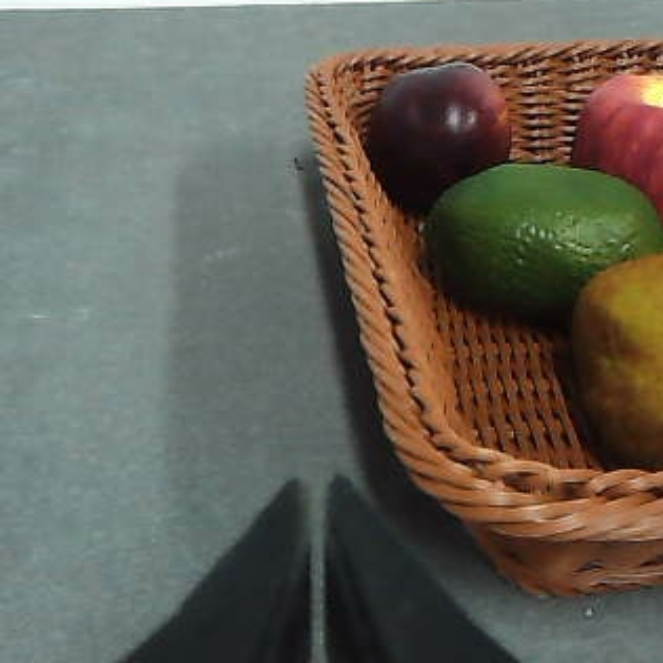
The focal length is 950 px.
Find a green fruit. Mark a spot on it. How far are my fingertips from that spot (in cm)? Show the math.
Where the fingertips would meet: pixel (326, 506), depth ~ 12.3 cm
Green fruit: pixel (520, 234), depth ~ 31.7 cm
Ahead = object depth - fingertip depth = 31.7 - 12.3 = 19.4 cm
Right of the fingertips ~ 6.6 cm
Down from the fingertips ~ -4.4 cm
Total distance = sqrt(ahead**2 + right**2 + down**2) = sqrt(19.4**2 + 6.6**2 + (-4.4)**2) = 21.0 cm
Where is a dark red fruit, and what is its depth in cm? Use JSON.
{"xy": [440, 116], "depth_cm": 38.1}
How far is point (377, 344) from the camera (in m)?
0.252
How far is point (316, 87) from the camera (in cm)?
40.4
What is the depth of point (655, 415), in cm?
26.0
